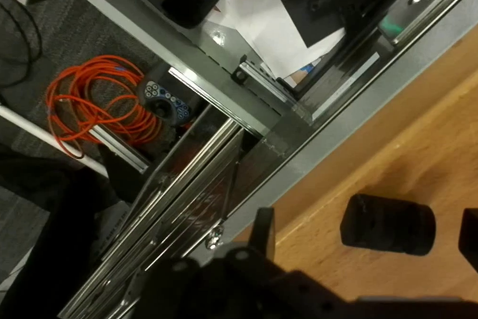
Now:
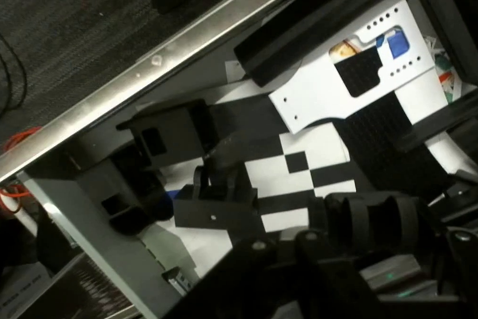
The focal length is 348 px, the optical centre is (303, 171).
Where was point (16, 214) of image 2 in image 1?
[82, 160]
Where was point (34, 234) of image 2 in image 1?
[106, 176]
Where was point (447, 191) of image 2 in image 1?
out of view
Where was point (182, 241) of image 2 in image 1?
[239, 32]
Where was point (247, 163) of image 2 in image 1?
out of view
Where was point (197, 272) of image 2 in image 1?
[265, 66]
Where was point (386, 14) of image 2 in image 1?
out of view
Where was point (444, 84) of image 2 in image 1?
out of view
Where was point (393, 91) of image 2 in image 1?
out of view
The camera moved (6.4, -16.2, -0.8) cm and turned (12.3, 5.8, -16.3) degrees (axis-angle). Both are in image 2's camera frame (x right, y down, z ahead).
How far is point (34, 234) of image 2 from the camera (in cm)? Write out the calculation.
In image 1: (106, 176)
Lens distortion: small
With the camera's turn undone = (106, 176) rotated by (-12.3, -5.8, 16.3) degrees = (51, 188)
Shift in y = 188 - 234 = -46 px
Pixels from centre = 188 - 171 = 17 px
Depth = (focal length · move down - pixels from centre · move ahead) / shift = (348 · (-16.2) - 17 · (-0.8)) / (-46) = (-5637.6 - (-13.6)) / (-46) = -5624 / (-46) = 122.3 cm
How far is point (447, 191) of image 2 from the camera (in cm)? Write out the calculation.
In image 1: out of view, so can't triangulate
Estimated depth ≈ 34.7 cm
